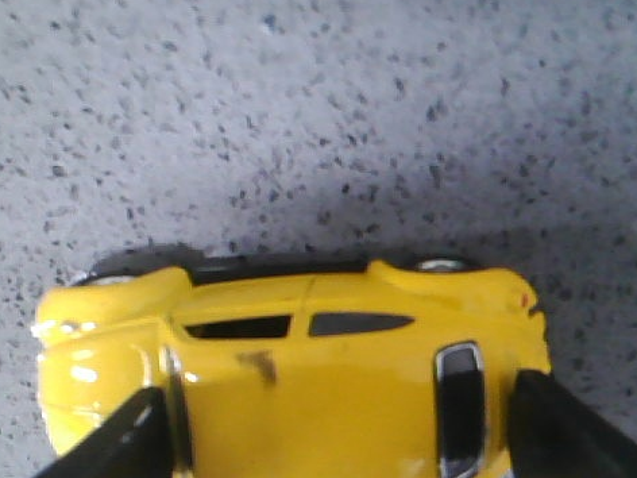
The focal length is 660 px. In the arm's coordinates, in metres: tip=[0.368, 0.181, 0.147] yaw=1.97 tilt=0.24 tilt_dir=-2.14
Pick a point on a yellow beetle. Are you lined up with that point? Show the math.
Yellow beetle: pixel (336, 392)
Spot straight below the gripper: (351, 430)
Gap right in the picture: about -0.001 m
Gap up in the picture: about 0.009 m
Picture right, in the arm's axes = (cos(yaw), sin(yaw)) = (cos(1.97), sin(1.97)) = (-0.389, 0.921)
Picture up, in the arm's axes = (-sin(yaw), cos(yaw)) = (-0.921, -0.389)
Move = gap right * picture right + gap up * picture up = -0.001 * (-0.389, 0.921) + 0.009 * (-0.921, -0.389) = (-0.008, -0.004) m
Target = tip + move = (0.368, 0.181) + (-0.008, -0.004) = (0.360, 0.177) m
Length of the move = sqrt((-0.008)^2 + (-0.004)^2) = 0.009 m
Lined up (within 0.02 m)? 0.009 < 0.02, so yes
